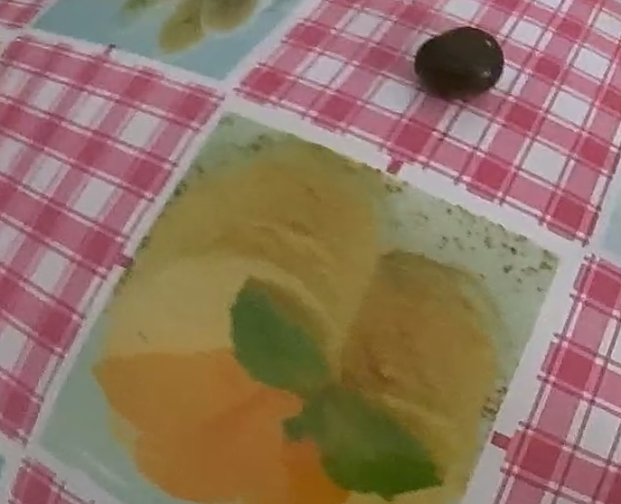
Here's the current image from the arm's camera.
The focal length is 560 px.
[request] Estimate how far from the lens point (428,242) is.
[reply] Somewhere near 0.153 m.
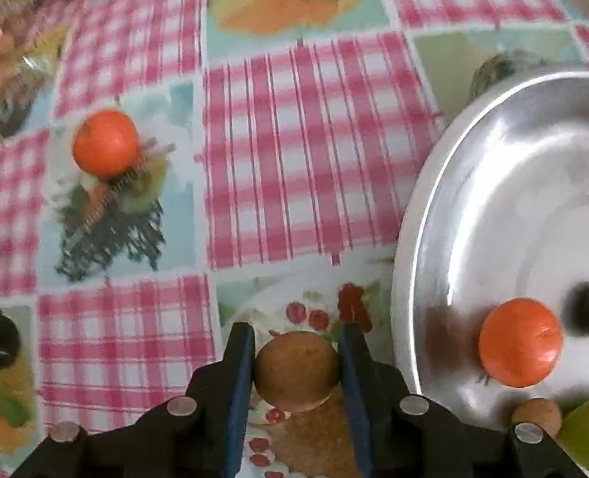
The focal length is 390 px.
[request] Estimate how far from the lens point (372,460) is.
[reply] Somewhere near 0.068 m.
